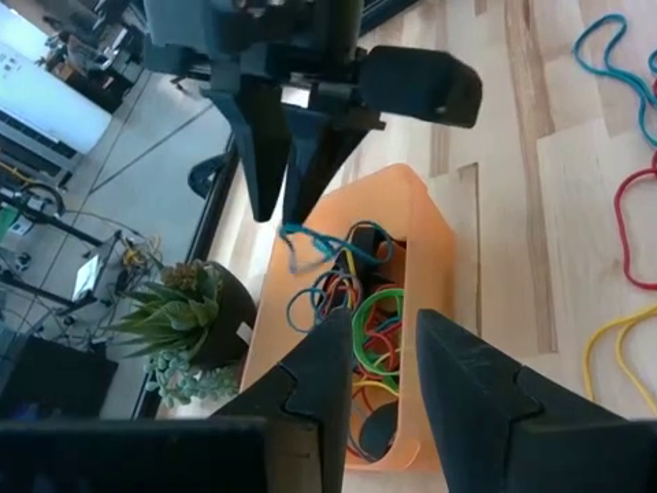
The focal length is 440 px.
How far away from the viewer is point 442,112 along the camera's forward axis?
17.7cm

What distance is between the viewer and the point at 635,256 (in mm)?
228

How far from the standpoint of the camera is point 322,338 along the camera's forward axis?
8.6cm

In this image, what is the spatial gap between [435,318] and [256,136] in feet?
0.586

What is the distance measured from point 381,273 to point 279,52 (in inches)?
6.61

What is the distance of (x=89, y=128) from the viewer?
15.025 ft

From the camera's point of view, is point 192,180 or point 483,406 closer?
point 483,406

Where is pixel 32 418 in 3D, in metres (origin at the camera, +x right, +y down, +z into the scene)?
(-1.472, 0.854, 2.229)

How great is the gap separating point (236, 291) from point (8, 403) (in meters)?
2.418

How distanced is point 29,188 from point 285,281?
3800mm

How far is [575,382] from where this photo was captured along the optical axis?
8.66 inches

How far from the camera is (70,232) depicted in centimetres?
335.9

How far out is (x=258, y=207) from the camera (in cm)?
26.0

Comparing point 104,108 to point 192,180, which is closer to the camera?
point 192,180

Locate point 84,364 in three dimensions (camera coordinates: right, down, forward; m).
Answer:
(-1.331, 0.646, 2.444)

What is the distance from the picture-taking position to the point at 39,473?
36 mm

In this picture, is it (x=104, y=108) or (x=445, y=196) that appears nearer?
(x=445, y=196)
